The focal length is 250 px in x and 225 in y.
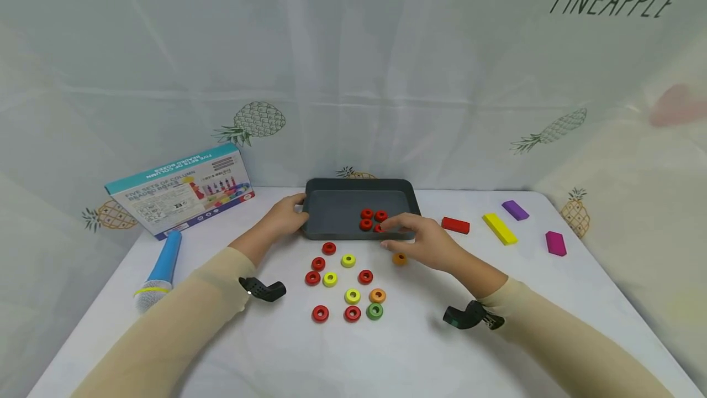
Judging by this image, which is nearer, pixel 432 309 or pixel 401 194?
pixel 432 309

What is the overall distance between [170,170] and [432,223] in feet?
1.551

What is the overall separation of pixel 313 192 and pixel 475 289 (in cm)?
43.9

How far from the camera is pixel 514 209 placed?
636 mm

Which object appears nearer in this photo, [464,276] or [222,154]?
[464,276]

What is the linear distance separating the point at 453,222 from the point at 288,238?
38.5 cm

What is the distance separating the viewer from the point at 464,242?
571 mm

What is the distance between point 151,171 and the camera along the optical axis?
0.451 m

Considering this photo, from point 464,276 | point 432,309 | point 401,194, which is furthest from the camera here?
point 401,194

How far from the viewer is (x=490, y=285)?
35.7 centimetres

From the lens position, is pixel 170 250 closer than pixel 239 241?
No

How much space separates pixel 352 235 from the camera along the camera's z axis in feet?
1.873

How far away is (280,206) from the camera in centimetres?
49.1

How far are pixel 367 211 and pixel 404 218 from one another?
0.172m

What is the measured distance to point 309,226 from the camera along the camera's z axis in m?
0.575

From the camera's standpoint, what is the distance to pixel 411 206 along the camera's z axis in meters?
0.636

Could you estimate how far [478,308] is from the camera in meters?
0.375

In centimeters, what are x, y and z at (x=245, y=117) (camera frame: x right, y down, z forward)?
(-20.0, -16.9, 46.9)

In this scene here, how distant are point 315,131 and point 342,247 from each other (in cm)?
28.1

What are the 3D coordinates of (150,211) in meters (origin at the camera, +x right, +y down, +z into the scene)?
(-0.381, 0.026, 0.474)

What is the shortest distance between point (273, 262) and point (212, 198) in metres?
0.210

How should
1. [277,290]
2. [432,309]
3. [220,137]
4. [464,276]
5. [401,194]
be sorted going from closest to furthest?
[464,276] → [277,290] → [432,309] → [220,137] → [401,194]

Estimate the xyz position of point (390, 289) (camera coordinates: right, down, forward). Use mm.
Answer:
(71, 192, 480)
